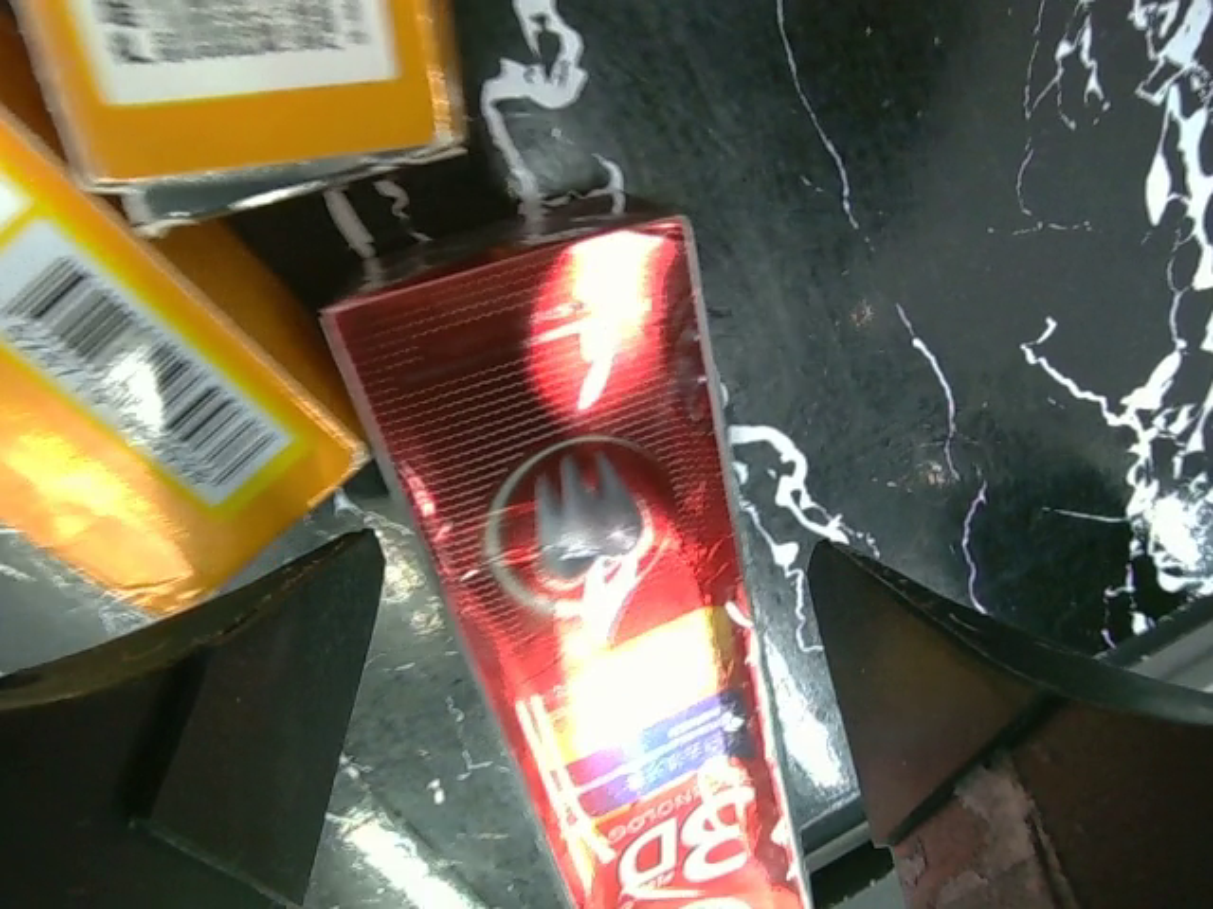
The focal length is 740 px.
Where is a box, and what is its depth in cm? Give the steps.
Position in the image: (237, 89)
Edges: (48, 95), (459, 95)
Span in the image = 459 − 48 = 411 px
Actual span ≈ 5.1 cm
Depth = focal length × actual span / span in the image = 740 × 5.1 / 411 = 9.2 cm
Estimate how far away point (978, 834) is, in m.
0.084
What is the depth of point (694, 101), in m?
0.146
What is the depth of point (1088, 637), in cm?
23.5
